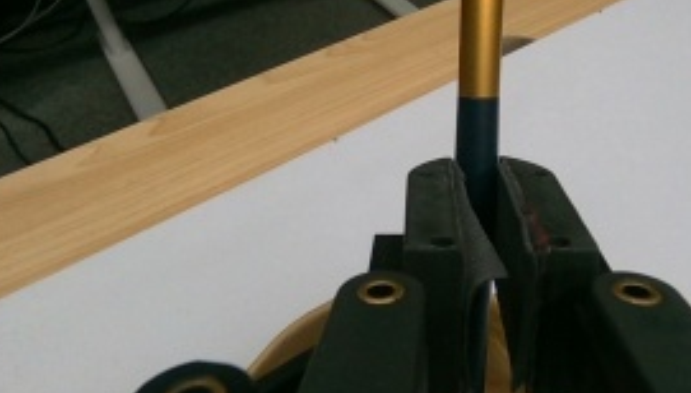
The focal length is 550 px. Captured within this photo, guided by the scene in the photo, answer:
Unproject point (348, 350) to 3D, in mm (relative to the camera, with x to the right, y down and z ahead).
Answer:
(1, 17, 62)

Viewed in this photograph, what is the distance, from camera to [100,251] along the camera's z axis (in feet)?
0.92

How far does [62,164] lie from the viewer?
1.068 ft

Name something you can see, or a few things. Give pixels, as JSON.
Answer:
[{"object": "slim gold-and-dark pen", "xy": [485, 16]}]

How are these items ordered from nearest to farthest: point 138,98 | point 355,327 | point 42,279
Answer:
point 355,327, point 42,279, point 138,98

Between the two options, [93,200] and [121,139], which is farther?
[121,139]

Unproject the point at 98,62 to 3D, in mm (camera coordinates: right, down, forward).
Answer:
(-678, -374, 1621)

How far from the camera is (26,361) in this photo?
8.91 inches

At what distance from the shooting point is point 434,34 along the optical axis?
378 mm

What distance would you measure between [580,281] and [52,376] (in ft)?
0.69

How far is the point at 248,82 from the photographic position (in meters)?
0.36

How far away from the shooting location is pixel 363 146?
0.28 metres

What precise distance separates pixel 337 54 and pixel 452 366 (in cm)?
32.2

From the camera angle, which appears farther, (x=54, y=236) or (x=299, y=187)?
(x=54, y=236)

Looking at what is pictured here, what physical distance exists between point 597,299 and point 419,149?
21.6 cm

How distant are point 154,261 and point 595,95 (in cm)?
24.1

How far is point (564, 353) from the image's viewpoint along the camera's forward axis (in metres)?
0.07

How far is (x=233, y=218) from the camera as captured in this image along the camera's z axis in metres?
0.26
